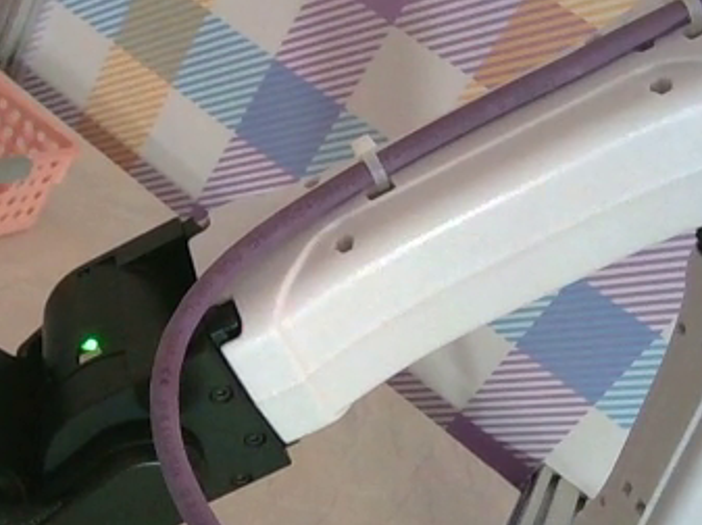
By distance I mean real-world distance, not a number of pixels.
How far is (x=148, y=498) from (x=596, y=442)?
626mm

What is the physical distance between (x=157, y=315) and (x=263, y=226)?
40 millimetres

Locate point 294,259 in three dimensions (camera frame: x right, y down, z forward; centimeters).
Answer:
(-1.6, -0.1, 22.5)

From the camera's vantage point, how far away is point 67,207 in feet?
2.271

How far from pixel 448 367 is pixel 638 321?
0.579ft

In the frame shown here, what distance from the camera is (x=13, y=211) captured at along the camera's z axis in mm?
589

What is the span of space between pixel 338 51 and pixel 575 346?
35.1 cm

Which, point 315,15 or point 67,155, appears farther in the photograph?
point 315,15

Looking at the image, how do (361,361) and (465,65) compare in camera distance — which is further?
(465,65)

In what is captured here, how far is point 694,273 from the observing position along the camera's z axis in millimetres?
336

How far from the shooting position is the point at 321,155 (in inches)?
31.97

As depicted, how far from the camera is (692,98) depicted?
225 millimetres

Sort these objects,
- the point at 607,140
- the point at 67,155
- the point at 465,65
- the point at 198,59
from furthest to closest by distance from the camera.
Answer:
the point at 198,59 → the point at 465,65 → the point at 67,155 → the point at 607,140

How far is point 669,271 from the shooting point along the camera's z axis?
716mm

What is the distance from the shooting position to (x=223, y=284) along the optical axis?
0.224m

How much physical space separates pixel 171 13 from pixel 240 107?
0.405 ft

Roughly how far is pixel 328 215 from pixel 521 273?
58 millimetres

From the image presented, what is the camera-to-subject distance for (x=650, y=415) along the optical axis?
0.367 metres

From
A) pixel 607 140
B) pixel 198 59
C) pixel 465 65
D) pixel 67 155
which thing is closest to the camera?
pixel 607 140

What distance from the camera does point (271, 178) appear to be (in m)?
0.837

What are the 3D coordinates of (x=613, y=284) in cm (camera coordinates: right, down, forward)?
(22.5, 2.0, 73.5)

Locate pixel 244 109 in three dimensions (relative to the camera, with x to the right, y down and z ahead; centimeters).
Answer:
(-10.9, -15.5, 83.4)

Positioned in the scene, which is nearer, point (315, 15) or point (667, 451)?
point (667, 451)
